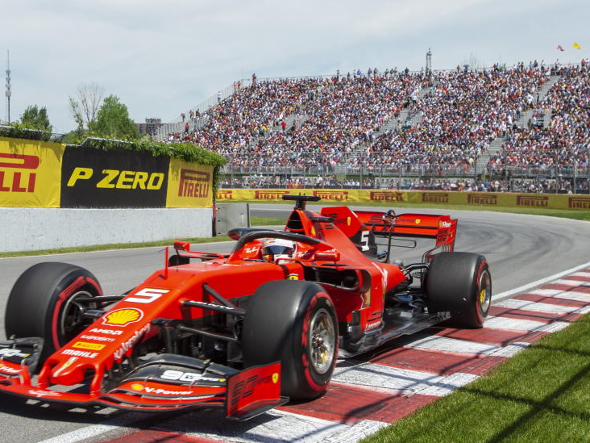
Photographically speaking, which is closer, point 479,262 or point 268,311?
point 268,311

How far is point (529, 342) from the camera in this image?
7.26 metres

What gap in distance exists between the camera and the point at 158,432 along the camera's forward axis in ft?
14.5

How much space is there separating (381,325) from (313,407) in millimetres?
1993

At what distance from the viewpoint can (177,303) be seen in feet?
16.8

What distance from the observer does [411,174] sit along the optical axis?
4056cm

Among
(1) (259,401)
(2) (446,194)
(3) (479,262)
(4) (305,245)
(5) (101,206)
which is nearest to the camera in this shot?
(1) (259,401)

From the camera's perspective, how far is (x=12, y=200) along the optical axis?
15.4 meters

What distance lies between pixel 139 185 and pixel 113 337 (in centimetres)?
1435

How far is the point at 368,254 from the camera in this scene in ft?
26.8

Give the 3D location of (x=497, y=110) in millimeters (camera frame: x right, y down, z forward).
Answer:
(13227, -7199, 47303)

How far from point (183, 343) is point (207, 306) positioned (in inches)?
14.2

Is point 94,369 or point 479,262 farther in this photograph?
point 479,262

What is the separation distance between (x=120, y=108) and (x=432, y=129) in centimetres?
3922

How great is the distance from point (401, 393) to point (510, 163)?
34.7 m

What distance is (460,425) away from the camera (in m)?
4.51

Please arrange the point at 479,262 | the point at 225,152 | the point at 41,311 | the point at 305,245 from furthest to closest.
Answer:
1. the point at 225,152
2. the point at 479,262
3. the point at 305,245
4. the point at 41,311

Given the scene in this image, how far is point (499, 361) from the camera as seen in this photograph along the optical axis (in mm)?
6492

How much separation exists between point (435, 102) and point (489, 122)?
5.63 meters

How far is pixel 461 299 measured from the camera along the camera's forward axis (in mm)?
7642

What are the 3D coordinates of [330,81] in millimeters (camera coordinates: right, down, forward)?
(2848, -11371, 58819)

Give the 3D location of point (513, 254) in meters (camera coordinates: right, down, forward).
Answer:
(5.05, 0.77, 16.63)

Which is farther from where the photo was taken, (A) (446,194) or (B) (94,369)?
(A) (446,194)
